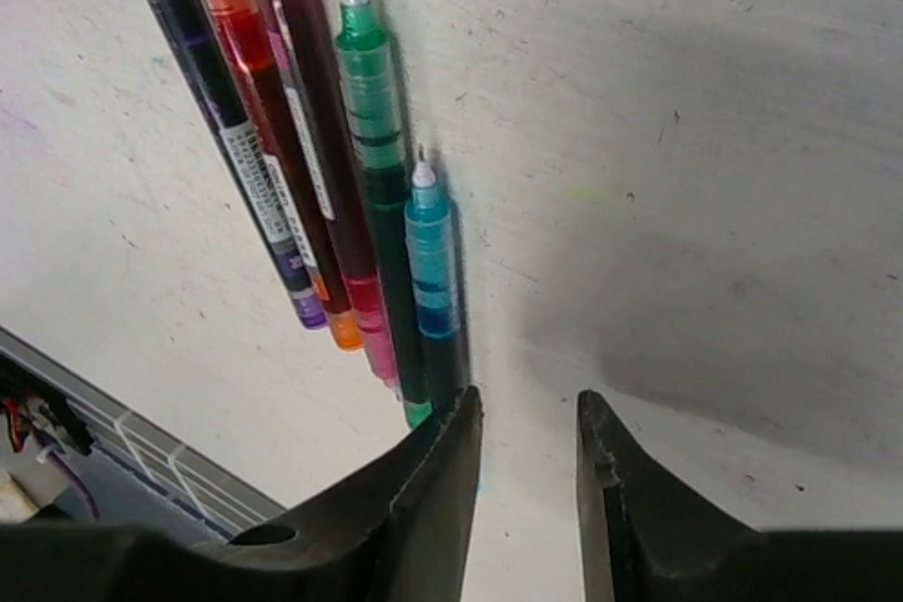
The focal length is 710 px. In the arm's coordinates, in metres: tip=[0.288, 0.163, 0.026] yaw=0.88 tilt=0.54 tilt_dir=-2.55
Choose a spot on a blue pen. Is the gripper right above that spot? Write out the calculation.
Blue pen: pixel (430, 207)
Spot straight below the gripper: (561, 363)
Offset right in the picture ≈ -0.026 m
Offset up in the picture ≈ 0.035 m
Picture right, in the arm's axes = (cos(yaw), sin(yaw)) = (cos(0.88), sin(0.88)) = (0.637, 0.771)
Picture up, in the arm's axes = (-sin(yaw), cos(yaw)) = (-0.771, 0.637)
Move = offset right * picture right + offset up * picture up = -0.026 * (0.637, 0.771) + 0.035 * (-0.771, 0.637) = (-0.044, 0.002) m
Goal = tip + move = (0.288, 0.163) + (-0.044, 0.002) = (0.244, 0.165) m
Distance to move = sqrt((-0.044)^2 + 0.002^2) = 0.044 m
Lined up (within 0.02 m)? 0.044 >= 0.02, so no
